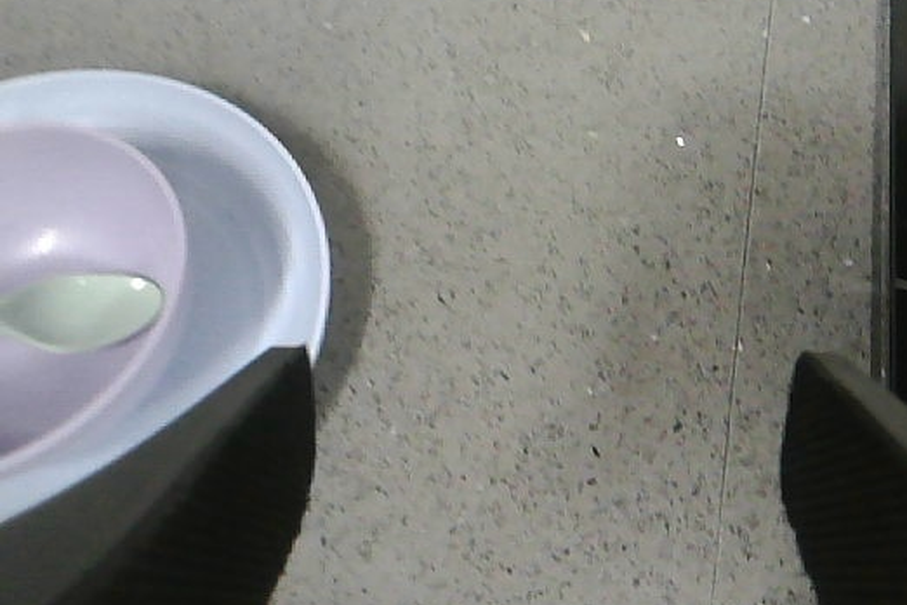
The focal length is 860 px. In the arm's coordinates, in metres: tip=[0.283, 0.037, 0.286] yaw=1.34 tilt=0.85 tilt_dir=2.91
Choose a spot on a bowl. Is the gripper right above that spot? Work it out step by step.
Bowl: at (91, 207)
Spot straight below the gripper: (542, 556)
Error right in the picture ≈ -0.180 m
Error up in the picture ≈ 0.124 m
Picture right, in the arm's axes = (cos(yaw), sin(yaw)) = (cos(1.34), sin(1.34)) = (0.229, 0.973)
Picture up, in the arm's axes = (-sin(yaw), cos(yaw)) = (-0.973, 0.229)
Move = error right * picture right + error up * picture up = -0.180 * (0.229, 0.973) + 0.124 * (-0.973, 0.229) = (-0.162, -0.147) m
New position = tip + move = (0.283, 0.037) + (-0.162, -0.147) = (0.121, -0.110) m
Distance to move = sqrt((-0.162)^2 + (-0.147)^2) = 0.219 m
Lined up (within 0.02 m)? 0.219 >= 0.02, so no
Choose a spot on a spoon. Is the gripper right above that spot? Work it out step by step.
Spoon: at (72, 312)
Spot straight below the gripper: (542, 556)
Error right in the picture ≈ -0.179 m
Error up in the picture ≈ 0.082 m
Picture right, in the arm's axes = (cos(yaw), sin(yaw)) = (cos(1.34), sin(1.34)) = (0.229, 0.973)
Picture up, in the arm's axes = (-sin(yaw), cos(yaw)) = (-0.973, 0.229)
Move = error right * picture right + error up * picture up = -0.179 * (0.229, 0.973) + 0.082 * (-0.973, 0.229) = (-0.121, -0.155) m
New position = tip + move = (0.283, 0.037) + (-0.121, -0.155) = (0.162, -0.118) m
Distance to move = sqrt((-0.121)^2 + (-0.155)^2) = 0.197 m
Lined up (within 0.02 m)? 0.197 >= 0.02, so no
